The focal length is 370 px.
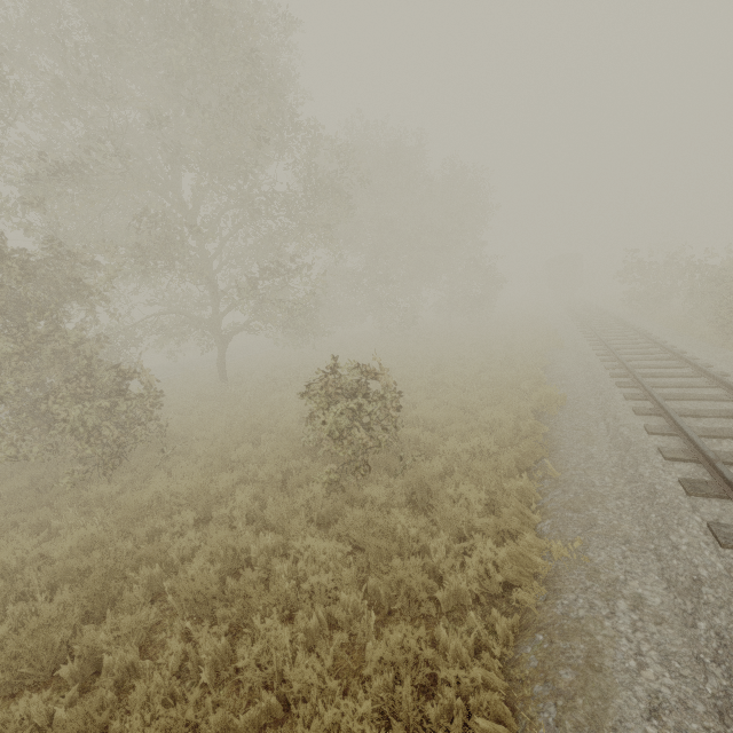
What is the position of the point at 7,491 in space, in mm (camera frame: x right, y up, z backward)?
(-8151, -2847, -8320)

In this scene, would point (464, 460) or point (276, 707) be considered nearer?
point (276, 707)

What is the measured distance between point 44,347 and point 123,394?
2.13 m

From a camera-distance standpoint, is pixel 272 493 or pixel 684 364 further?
pixel 684 364

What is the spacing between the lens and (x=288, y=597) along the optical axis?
457 centimetres

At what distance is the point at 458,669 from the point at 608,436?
5.46 metres

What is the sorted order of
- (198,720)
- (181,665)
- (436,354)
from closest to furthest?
(198,720)
(181,665)
(436,354)

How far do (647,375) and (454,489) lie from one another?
7.34 metres

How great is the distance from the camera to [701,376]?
9.40 metres

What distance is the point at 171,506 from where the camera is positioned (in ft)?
23.0

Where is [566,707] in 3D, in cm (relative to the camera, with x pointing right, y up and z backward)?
(155, -264, -284)

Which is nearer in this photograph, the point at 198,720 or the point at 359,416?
the point at 198,720

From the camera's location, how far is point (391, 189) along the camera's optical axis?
22938mm

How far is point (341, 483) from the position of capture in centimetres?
718

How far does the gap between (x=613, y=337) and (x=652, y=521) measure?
1400cm

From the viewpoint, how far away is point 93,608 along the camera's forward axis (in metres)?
4.71

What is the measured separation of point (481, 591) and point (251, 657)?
2.63m

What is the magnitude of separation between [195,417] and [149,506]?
5.26 meters

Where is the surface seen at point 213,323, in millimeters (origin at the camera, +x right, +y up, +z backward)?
(-6864, 1928, -16453)

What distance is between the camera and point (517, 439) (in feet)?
27.3

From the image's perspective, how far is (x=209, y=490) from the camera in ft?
23.1

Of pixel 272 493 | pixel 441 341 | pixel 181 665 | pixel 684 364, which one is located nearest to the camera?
pixel 181 665

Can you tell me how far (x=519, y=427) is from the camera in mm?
8672
